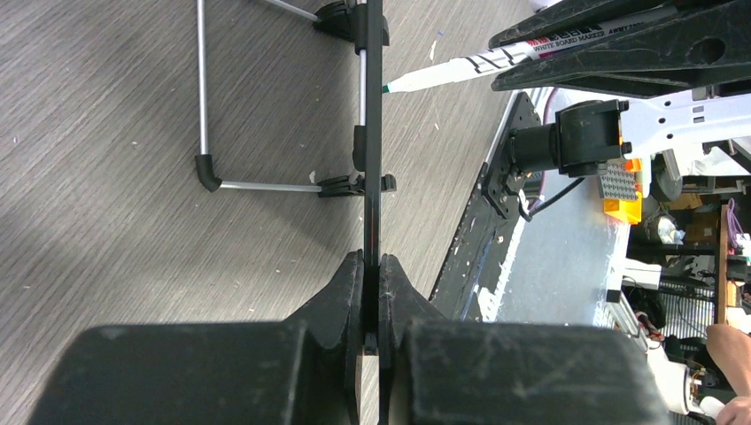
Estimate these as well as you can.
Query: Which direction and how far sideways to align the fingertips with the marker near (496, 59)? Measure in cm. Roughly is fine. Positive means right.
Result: 5
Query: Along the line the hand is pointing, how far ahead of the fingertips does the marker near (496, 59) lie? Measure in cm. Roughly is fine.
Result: 7
